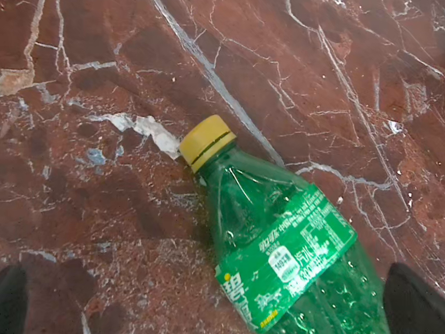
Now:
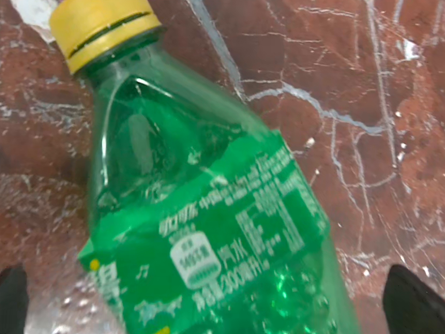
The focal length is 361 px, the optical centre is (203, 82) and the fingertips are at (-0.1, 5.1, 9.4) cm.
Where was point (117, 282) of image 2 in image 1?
[241, 285]
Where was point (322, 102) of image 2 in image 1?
[341, 171]
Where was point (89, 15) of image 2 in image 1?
[201, 138]
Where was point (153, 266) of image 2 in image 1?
[261, 270]
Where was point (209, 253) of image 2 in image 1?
[290, 258]
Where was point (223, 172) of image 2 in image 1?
[288, 209]
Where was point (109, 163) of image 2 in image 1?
[222, 219]
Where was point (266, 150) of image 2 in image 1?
[309, 192]
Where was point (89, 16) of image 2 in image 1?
[201, 139]
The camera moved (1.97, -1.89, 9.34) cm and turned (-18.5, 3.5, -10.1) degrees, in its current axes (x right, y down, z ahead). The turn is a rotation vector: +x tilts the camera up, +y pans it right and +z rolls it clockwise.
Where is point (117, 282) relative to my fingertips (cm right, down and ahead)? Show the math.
In image 1: (241, 285)
Lens distortion: small
Corrected for the turn = (241, 285) rotated by (18.5, -3.5, 10.1) degrees = (193, 153)
Parallax in y = 153 - 282 = -129 px
Pixels from centre = 153 - 82 = 71 px
Depth = (focal length * move down - pixels from centre * move ahead) / parallax = (361 * (-1.89) - 71 * 9.34) / (-129) = (-682.29 - 663.14) / (-129) = -1345.43 / (-129) = 10.4 cm
Right of the camera ~ -2.5 cm
Down from the camera ~ 5.4 cm
Offset = (right, down, depth) - fingertips = (-2.5, 5.4, 10.4) - (-0.1, 5.1, 9.4) = (-2.4, 0.3, 1.0) cm
Between the fingers? maybe
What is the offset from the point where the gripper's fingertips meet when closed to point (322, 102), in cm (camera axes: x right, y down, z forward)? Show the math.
In image 1: (341, 171)
Lens distortion: small, but non-square pixels can throw off triangulation
Estimated depth ~ 16.6 cm
Right of the camera = (x - centre x) * depth / focal length = (322 - 203) * 16.6 / 361 = 5.5 cm
Down from the camera = (y - centre y) * depth / focal length = (102 - 82) * 16.6 / 361 = 0.9 cm
Offset = (right, down, depth) - fingertips = (5.5, 0.9, 16.6) - (-0.1, 5.1, 9.4) = (5.6, -4.2, 7.2) cm
Between the fingers? no
